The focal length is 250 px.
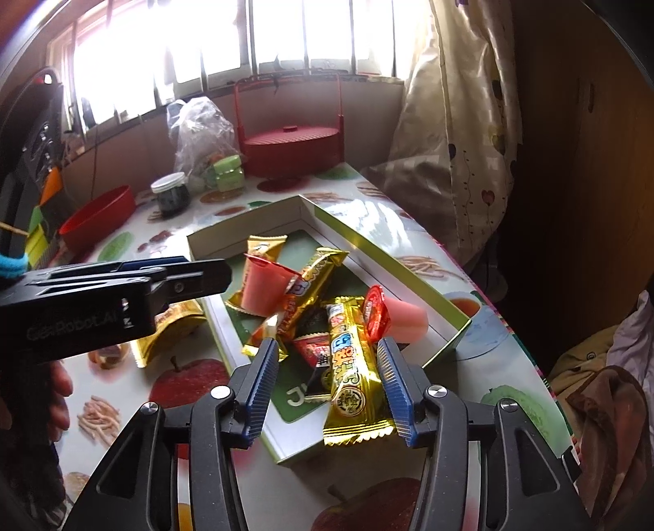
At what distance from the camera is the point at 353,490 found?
105 millimetres

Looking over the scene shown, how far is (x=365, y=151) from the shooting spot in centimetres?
68.3

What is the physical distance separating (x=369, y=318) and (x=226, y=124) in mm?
503

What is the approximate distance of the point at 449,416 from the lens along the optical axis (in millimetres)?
62

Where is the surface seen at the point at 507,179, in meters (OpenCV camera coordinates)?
(0.453, -0.247, 0.470)

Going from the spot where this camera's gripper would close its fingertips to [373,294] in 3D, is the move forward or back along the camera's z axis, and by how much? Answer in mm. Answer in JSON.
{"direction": "forward", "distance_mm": 39}

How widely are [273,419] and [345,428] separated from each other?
0.07m

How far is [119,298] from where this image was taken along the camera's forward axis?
0.180 feet

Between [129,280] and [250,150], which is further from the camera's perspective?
[250,150]

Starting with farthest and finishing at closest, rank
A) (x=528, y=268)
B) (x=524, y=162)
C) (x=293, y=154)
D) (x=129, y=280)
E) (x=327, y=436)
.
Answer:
(x=528, y=268), (x=524, y=162), (x=293, y=154), (x=327, y=436), (x=129, y=280)

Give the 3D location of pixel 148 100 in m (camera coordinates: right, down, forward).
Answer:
(-0.481, -0.482, 0.423)

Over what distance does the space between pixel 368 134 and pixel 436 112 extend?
0.718ft

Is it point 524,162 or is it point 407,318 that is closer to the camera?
point 407,318

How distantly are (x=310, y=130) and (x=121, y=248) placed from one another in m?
0.43

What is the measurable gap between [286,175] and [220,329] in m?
0.35

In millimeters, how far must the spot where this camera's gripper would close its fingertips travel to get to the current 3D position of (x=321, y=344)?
35

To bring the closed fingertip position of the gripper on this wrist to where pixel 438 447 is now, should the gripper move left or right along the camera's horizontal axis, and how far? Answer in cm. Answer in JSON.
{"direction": "right", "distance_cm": 2.9}

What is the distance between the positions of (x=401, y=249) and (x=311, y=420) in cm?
19.2

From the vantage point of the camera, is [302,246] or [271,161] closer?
[302,246]

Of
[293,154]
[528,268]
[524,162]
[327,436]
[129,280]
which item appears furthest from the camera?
[528,268]

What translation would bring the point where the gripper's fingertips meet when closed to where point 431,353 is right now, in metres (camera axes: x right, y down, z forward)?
(0.076, 0.019, 0.037)

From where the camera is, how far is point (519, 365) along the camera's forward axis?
148 mm

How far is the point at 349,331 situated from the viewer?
0.15 m

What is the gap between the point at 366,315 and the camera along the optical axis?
0.17m

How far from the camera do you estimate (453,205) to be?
21.20 inches

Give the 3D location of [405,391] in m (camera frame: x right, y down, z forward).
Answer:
(0.028, 0.040, 0.078)

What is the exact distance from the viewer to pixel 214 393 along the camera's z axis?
74 mm
